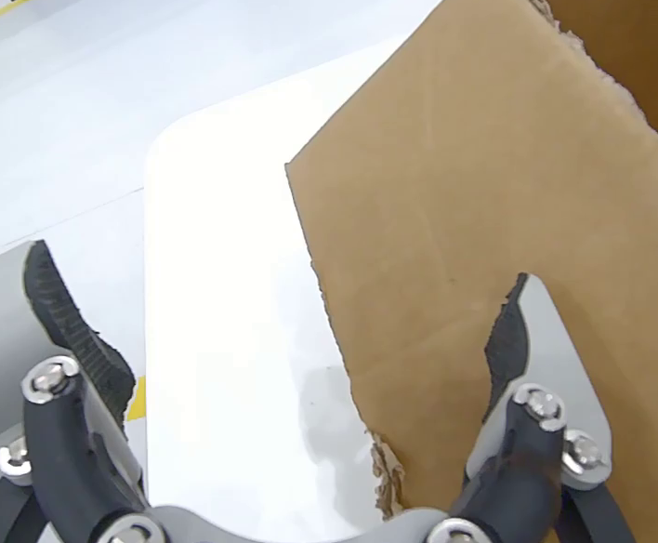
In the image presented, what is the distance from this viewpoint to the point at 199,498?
0.829 feet

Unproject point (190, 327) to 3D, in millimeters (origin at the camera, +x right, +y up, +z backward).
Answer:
(-95, -39, -301)

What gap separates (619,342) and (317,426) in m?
0.182

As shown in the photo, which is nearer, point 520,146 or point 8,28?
point 520,146

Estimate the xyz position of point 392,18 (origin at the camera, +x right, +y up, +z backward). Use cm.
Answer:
(20.4, 80.4, -139.6)

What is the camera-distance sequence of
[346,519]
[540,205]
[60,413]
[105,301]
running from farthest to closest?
[105,301]
[346,519]
[540,205]
[60,413]

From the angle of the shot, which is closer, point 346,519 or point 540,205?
point 540,205

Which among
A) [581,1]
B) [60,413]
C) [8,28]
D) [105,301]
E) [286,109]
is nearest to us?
[60,413]

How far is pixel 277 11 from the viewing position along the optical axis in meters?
1.552

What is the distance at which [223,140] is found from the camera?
0.370m

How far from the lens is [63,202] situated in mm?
1369

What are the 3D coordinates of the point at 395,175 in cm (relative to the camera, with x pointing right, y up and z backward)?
(2.5, 3.6, -16.8)

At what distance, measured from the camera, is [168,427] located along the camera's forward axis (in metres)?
0.274

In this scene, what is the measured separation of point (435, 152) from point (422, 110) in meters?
0.020

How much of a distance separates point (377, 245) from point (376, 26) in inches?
57.34

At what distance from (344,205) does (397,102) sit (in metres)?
0.045

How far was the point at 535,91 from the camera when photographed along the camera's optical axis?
0.138 metres

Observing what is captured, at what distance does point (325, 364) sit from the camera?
27.3cm

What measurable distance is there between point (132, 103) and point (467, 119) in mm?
1641

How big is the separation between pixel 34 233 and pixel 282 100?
1315 millimetres

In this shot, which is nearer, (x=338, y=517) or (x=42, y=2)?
(x=338, y=517)

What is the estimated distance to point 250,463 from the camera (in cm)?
25.7

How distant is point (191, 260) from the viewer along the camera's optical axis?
0.325 m
